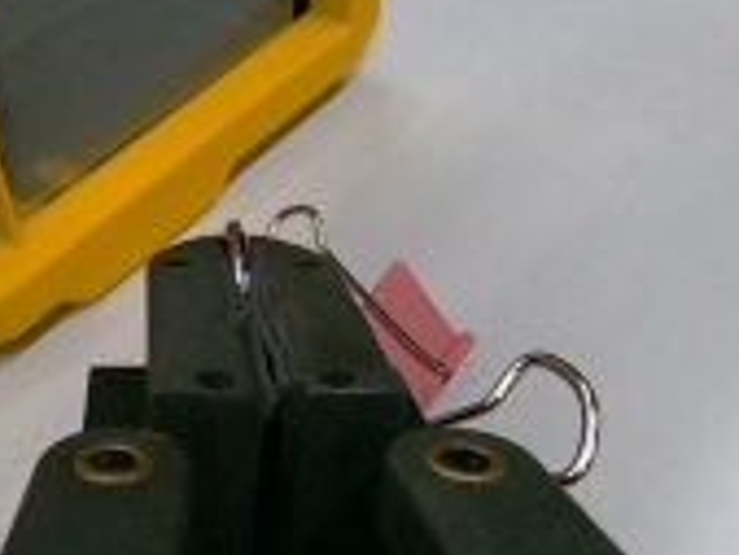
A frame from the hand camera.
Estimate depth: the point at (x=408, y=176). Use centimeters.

27.4 cm

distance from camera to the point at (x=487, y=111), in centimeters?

29.5 cm

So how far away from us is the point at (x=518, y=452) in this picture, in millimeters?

83 mm

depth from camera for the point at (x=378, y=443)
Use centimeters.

8.8 cm

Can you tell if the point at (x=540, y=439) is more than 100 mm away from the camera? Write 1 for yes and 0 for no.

1

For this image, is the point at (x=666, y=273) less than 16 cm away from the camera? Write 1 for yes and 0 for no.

0

